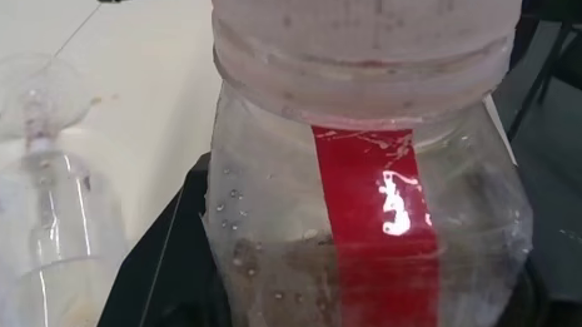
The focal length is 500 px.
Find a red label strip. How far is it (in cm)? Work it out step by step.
Position in the image: (383, 233)
Opposite edges: (339, 271), (437, 259)
Size in the image = sqrt((437 - 339)^2 + (271 - 259)^2) = 99 px
Physical size: about 1.1 cm
Depth = focal length * physical size / size in the image = 500 * 1.1 / 99 = 5.6 cm
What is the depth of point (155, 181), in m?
0.304
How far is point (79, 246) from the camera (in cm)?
26.6
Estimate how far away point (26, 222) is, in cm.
27.6
